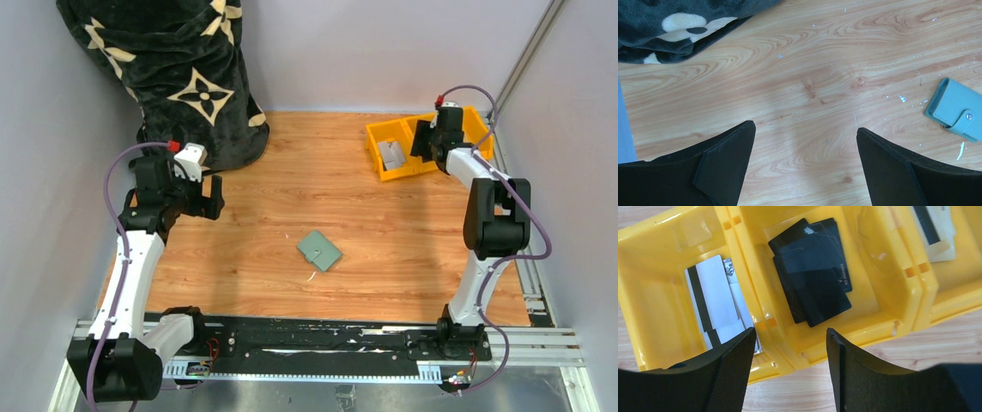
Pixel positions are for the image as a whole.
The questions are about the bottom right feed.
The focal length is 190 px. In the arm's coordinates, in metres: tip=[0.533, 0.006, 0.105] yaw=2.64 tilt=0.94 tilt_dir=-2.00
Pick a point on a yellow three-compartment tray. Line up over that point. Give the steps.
Yellow three-compartment tray: pixel (807, 350)
Going straight down, the gripper lands at: (799, 328)
Offset right in the image ≈ 0.012 m
Offset up in the image ≈ -0.020 m
Image right, in the arm's axes = (cos(yaw), sin(yaw)) = (cos(2.64), sin(2.64)) = (-0.877, 0.481)
Image up, in the arm's axes = (-sin(yaw), cos(yaw)) = (-0.481, -0.877)
Move = offset right × image right + offset up × image up = 0.012 × (-0.877, 0.481) + (-0.020) × (-0.481, -0.877) = (-0.001, 0.023) m
New position = tip + move = (0.533, 0.006) + (-0.001, 0.023) = (0.532, 0.029) m
Distance to move = √((-0.001)² + 0.023²) = 0.023 m
Already lined up (within 0.02 m)? 0.023 ≥ 0.02, so no
